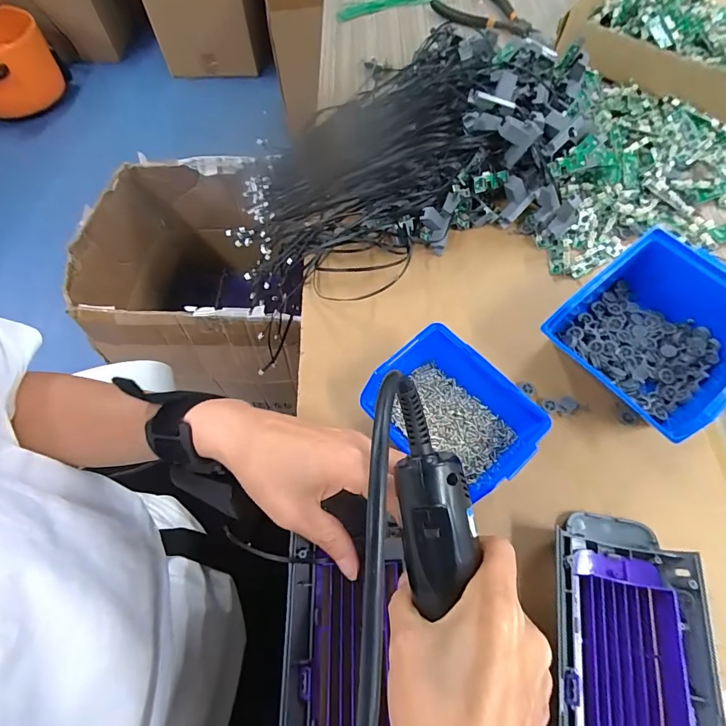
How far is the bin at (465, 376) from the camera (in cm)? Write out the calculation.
Edges: (389, 357), (522, 469)
Actual size ≈ 12.7 cm
Size in pixels = √((522 - 389)² + (469 - 357)²) = 174 px
Focal length ≈ 420 px
Depth = focal length · actual size / size in pixels = 420 · 12.7 / 174 = 30.7 cm
